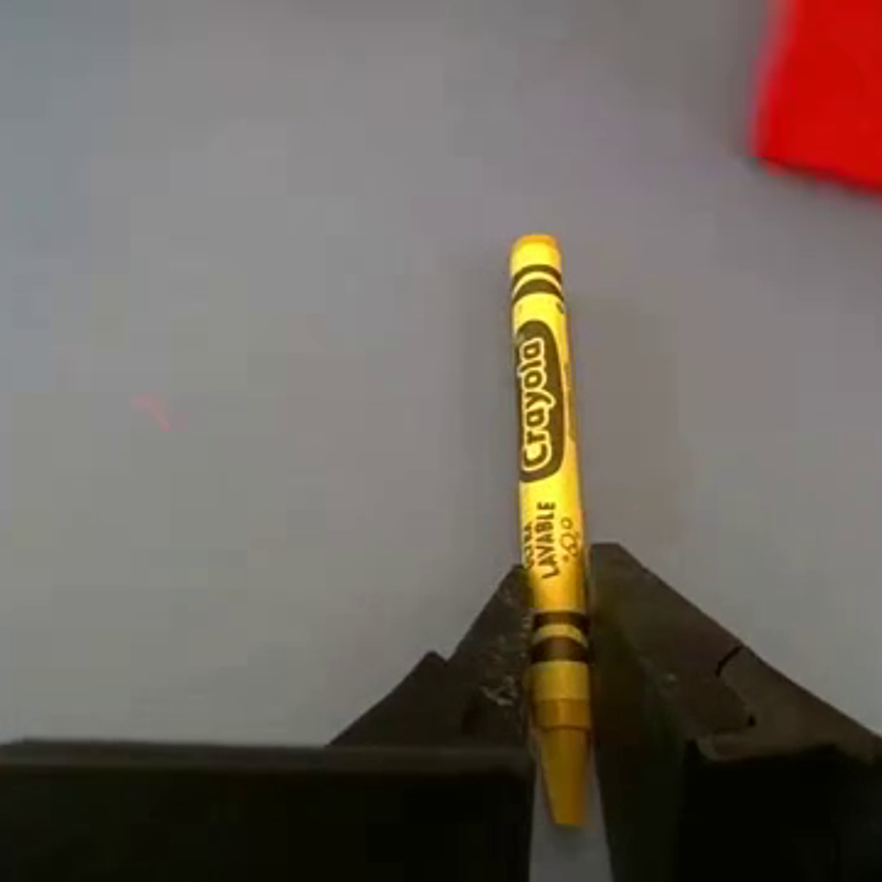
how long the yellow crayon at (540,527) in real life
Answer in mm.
approximately 89 mm
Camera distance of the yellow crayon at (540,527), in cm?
approximately 10.5 cm
